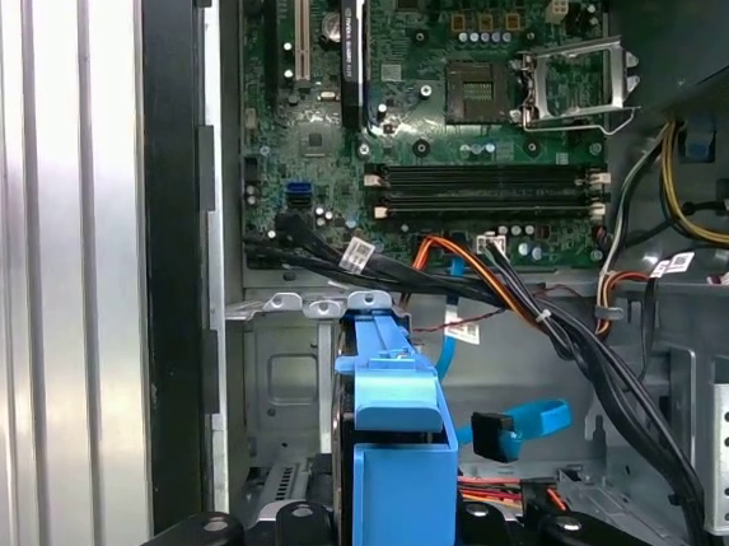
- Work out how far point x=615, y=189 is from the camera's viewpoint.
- 35.3 centimetres.
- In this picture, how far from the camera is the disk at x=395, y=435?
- 11.0 centimetres.
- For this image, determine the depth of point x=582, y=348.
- 28.1 centimetres.
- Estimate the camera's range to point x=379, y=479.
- 10.4 centimetres.
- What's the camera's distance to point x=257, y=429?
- 34.9 centimetres.
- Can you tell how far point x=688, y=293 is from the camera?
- 25.8 centimetres.
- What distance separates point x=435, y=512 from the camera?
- 10.4 centimetres.
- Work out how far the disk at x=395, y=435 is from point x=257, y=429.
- 26.4 centimetres.
